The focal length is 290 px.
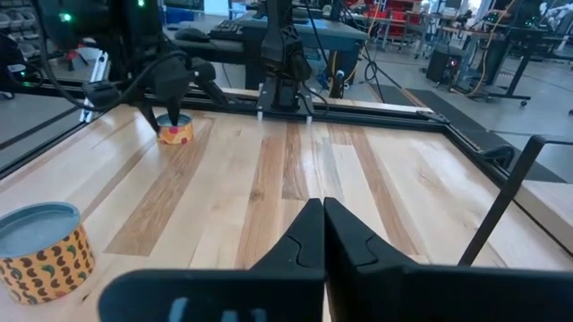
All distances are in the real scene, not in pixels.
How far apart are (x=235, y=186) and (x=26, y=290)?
0.23 metres

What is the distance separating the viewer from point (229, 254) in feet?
1.00

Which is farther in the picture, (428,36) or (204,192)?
(428,36)

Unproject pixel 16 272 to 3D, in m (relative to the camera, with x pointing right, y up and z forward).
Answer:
(-0.207, -0.082, 0.218)

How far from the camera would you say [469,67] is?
4.03 metres

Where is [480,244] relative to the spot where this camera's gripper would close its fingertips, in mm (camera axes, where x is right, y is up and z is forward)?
(141, -45, 119)

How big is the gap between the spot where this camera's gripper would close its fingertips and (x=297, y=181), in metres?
0.33

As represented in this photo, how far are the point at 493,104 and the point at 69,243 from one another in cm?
450.5

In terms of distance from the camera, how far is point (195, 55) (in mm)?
991

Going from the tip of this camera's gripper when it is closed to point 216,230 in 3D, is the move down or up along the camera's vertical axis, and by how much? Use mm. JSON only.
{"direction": "down", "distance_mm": 57}

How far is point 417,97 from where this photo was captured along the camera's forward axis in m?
3.63

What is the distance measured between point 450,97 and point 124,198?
165.31 inches

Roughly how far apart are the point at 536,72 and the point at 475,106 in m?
2.20

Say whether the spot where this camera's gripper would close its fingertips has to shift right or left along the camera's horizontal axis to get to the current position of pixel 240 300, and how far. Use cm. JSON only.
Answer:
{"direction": "left", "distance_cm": 1.7}

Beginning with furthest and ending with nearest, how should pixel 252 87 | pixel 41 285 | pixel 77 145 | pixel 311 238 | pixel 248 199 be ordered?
pixel 252 87 → pixel 77 145 → pixel 248 199 → pixel 41 285 → pixel 311 238

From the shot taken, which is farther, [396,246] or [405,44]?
[405,44]

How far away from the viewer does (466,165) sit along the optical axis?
528mm

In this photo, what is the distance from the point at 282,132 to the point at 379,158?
19.1cm

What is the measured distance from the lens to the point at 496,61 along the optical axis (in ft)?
12.57

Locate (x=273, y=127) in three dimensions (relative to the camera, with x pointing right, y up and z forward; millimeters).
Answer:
(-33, 75, 596)

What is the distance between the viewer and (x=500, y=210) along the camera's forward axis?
211 millimetres

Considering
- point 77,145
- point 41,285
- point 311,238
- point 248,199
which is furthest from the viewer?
point 77,145

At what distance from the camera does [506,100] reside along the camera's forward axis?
384.8 cm

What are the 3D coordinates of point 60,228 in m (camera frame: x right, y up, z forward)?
(-0.196, -0.055, 0.246)

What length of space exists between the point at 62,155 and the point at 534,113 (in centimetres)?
453.2

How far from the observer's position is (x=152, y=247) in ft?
0.99

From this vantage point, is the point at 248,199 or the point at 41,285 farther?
the point at 248,199
